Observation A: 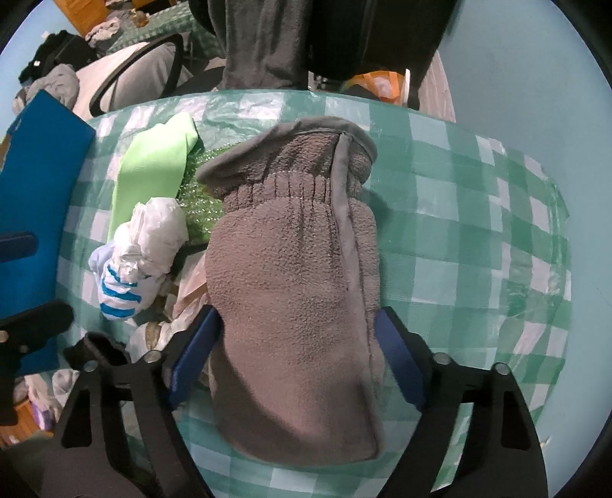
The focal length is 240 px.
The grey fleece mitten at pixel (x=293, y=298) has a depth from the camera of 9 centimetres.
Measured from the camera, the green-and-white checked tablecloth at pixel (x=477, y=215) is 14 centimetres away.
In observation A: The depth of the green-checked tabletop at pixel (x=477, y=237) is 14 centimetres.
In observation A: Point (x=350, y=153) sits 10 centimetres from the camera.
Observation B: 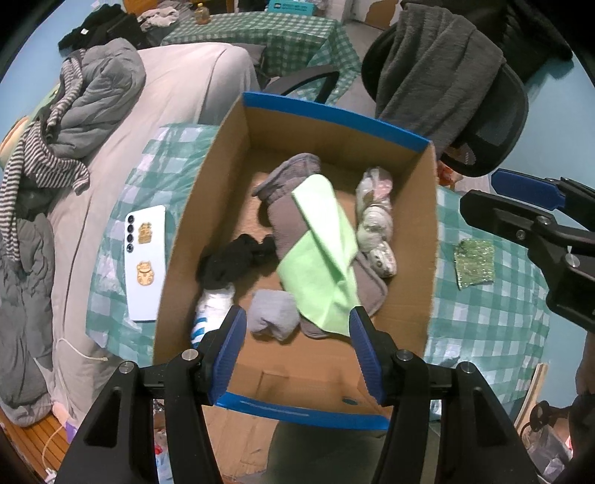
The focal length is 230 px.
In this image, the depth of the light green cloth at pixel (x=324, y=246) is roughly 22 centimetres.
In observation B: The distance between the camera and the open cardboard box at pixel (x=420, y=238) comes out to 21 centimetres.
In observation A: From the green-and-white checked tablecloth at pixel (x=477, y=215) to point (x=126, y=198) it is 25 centimetres.
